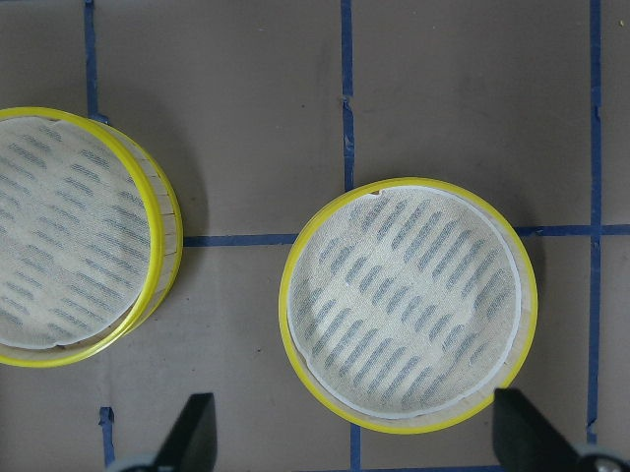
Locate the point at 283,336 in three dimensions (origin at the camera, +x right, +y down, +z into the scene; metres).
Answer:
(-0.031, 0.090, 0.410)

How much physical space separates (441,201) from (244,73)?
0.724 ft

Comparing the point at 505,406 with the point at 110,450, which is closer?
the point at 505,406

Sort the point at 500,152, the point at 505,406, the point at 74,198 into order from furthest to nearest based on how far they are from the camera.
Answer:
the point at 500,152, the point at 74,198, the point at 505,406

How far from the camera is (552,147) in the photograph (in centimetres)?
44.1

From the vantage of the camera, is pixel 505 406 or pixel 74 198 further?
pixel 74 198

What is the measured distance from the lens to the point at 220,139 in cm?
43.9

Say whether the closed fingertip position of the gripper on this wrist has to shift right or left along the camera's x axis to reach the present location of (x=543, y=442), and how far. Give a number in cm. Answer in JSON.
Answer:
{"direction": "right", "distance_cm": 4.5}

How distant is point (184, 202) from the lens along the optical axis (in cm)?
44.2

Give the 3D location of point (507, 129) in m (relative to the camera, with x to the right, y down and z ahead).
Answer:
(0.183, -0.103, 0.440)

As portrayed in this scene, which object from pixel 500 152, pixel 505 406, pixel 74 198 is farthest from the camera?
pixel 500 152

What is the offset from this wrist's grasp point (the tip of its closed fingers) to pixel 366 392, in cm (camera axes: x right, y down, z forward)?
(3.5, 9.1, 27.4)

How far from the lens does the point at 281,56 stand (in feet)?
1.42

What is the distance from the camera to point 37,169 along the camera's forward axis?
0.41 m

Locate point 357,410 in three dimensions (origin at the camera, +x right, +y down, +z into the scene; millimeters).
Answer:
(38, 162, 423)

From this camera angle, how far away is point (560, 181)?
444 millimetres

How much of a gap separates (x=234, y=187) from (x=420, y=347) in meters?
0.23

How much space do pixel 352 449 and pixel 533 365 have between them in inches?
7.87

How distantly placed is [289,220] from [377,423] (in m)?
0.20

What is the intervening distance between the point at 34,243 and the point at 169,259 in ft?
0.41

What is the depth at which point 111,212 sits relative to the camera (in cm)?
41.6

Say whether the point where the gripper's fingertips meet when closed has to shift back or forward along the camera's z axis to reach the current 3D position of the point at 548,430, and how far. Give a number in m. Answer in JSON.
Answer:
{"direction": "back", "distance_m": 0.042}

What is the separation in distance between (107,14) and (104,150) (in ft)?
0.44

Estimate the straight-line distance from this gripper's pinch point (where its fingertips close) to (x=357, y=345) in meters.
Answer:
0.28

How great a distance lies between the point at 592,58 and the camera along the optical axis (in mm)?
435

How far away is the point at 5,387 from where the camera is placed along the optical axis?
0.45 m
